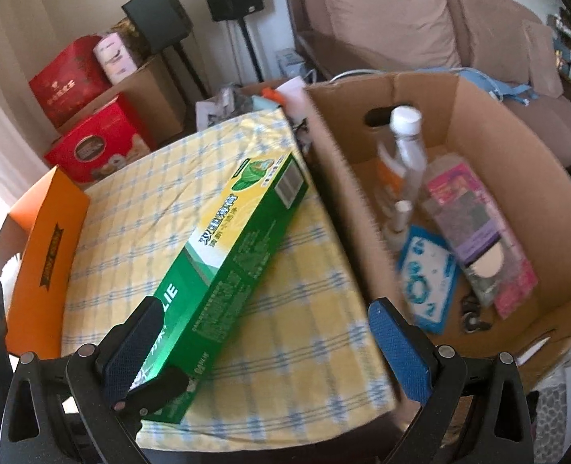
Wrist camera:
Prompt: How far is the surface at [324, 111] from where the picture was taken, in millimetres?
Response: I'd say 281 millimetres.

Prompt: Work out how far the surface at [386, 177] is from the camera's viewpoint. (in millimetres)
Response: About 261 millimetres from the camera.

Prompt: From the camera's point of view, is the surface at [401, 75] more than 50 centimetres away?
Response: No.

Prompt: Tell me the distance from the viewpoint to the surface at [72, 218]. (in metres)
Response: Somewhere near 0.275 metres.

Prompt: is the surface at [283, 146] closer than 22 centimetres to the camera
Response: No.

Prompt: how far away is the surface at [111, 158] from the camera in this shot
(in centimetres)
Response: I'd say 58.5 centimetres.

